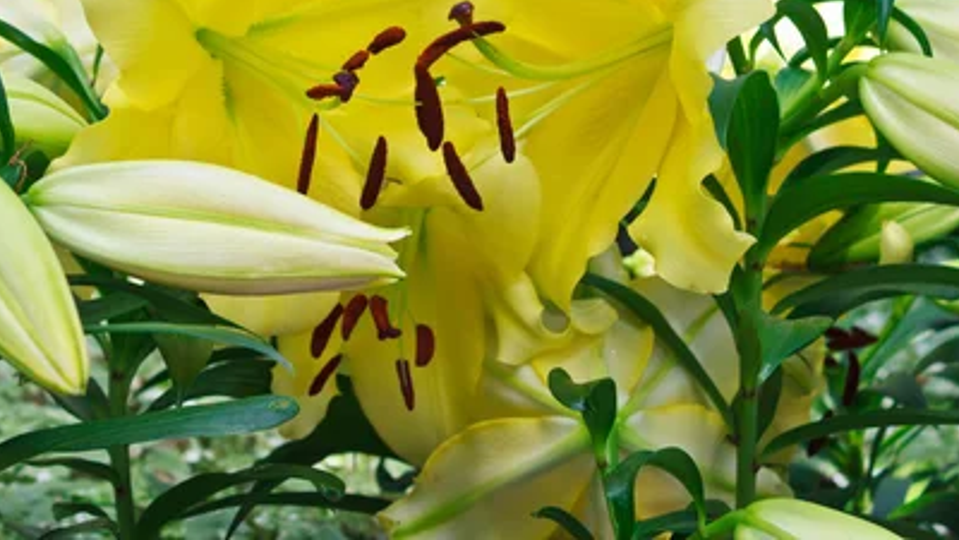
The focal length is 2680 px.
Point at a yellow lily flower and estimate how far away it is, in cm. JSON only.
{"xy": [610, 46], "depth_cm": 96.2}
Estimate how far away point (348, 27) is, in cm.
96.6
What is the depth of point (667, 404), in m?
0.991
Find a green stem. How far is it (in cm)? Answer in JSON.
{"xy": [746, 380], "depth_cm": 98.1}
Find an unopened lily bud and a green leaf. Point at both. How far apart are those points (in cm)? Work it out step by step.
Unopened lily bud: at (209, 229), depth ≈ 81.8 cm
Green leaf: at (864, 195), depth ≈ 94.6 cm
Gap across the image ≈ 22.5 cm
Depth gap = 94.6 - 81.8 = 12.8 cm
Total distance = √(gap across the image² + depth gap²) = √(22.5² + 12.8²) = 25.9 cm
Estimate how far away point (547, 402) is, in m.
0.961
